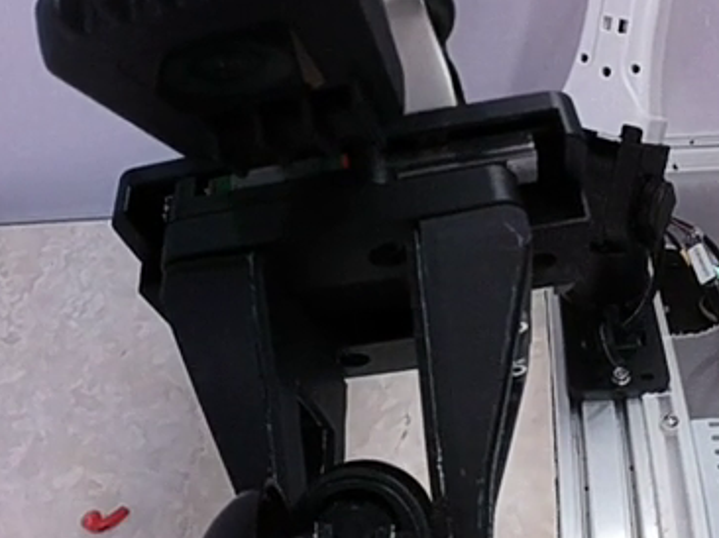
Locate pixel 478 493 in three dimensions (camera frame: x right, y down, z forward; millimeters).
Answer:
(19, 37, 108)

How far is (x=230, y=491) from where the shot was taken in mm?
435

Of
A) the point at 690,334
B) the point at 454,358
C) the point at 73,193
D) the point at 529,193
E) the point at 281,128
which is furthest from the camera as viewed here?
the point at 73,193

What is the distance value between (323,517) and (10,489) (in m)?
0.452

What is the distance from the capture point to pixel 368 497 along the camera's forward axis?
0.106 metres

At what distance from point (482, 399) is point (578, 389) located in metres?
0.355

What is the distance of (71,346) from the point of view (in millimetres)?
566

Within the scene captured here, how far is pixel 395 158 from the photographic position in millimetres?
134

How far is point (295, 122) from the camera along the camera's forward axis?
9.1 cm

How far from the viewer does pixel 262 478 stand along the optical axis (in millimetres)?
114

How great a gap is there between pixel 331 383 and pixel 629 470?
311 mm

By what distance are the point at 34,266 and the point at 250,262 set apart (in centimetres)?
62.8

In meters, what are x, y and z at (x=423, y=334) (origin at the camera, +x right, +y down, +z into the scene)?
(0.011, 0.011, 0.115)

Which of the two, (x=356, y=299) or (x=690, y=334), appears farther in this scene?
(x=690, y=334)

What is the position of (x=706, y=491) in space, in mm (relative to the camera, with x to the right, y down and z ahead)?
(208, 137, 369)

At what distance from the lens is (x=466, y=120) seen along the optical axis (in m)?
0.131

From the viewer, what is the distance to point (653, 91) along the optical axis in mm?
378

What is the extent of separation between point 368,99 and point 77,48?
41 mm

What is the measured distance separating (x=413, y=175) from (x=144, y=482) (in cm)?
39.0

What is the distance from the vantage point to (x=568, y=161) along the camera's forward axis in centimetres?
13.0

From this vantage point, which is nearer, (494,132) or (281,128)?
(281,128)

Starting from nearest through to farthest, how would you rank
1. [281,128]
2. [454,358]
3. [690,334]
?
[281,128] → [454,358] → [690,334]

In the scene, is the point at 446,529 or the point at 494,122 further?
the point at 494,122
